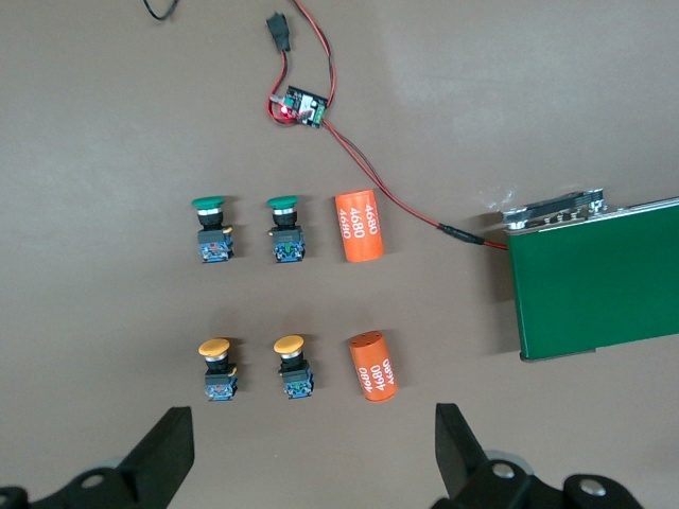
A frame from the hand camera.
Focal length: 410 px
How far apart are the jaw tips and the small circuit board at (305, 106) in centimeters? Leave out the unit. 39.5
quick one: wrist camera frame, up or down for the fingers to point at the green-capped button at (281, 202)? up
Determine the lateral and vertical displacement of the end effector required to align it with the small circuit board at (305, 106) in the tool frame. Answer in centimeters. left: 3.4, then up: 21.1
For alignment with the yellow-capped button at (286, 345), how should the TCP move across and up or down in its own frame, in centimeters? left: 6.2, then down: 8.0
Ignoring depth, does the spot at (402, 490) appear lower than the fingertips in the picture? yes
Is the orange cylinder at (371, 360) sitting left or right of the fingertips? right
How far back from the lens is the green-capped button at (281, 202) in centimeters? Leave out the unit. 48.0
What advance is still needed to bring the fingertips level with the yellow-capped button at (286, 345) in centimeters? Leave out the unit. 35.9
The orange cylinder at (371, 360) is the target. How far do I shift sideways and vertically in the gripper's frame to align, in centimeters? right: 4.6, then down: 9.3
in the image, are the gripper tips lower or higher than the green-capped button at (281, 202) lower
